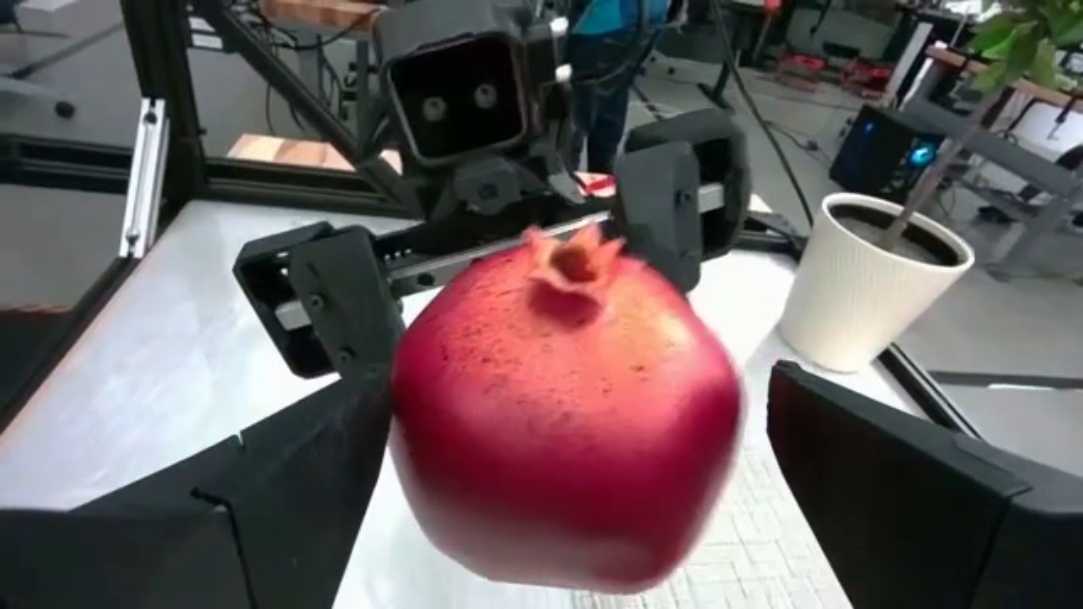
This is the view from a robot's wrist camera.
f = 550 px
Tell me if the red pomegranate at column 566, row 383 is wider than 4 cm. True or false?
true
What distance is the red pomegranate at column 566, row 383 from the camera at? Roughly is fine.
about 10 cm
